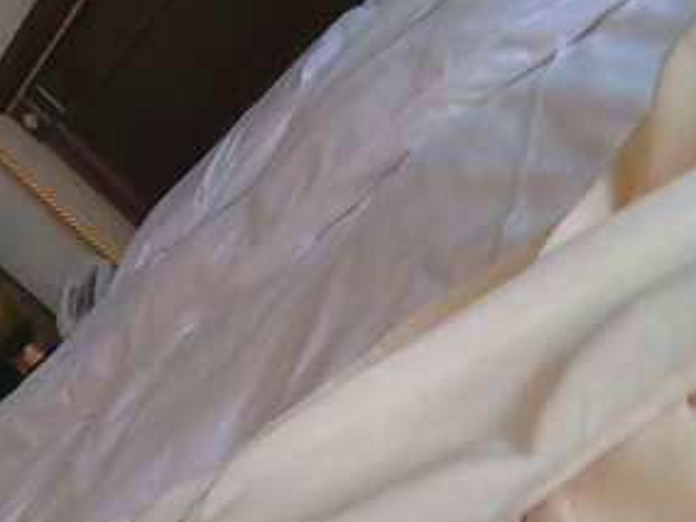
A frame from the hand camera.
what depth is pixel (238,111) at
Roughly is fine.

2.17 m

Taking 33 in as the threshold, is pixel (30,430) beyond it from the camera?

yep

